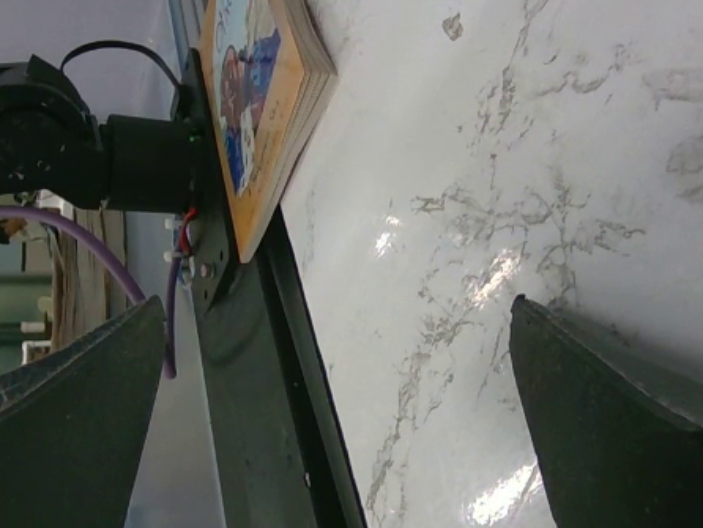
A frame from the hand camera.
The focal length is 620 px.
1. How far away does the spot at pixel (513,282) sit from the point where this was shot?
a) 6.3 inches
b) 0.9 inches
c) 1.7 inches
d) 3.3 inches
a
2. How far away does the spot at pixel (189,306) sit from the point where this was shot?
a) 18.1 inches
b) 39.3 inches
a
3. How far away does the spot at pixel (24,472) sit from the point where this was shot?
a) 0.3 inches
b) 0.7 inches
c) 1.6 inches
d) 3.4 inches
d
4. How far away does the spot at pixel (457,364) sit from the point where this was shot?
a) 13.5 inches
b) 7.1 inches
b
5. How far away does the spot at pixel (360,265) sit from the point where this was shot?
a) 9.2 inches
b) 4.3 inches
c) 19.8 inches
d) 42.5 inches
a
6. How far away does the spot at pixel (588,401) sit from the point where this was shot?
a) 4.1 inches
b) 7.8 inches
a
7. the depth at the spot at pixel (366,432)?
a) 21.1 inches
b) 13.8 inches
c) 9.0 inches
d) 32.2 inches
c
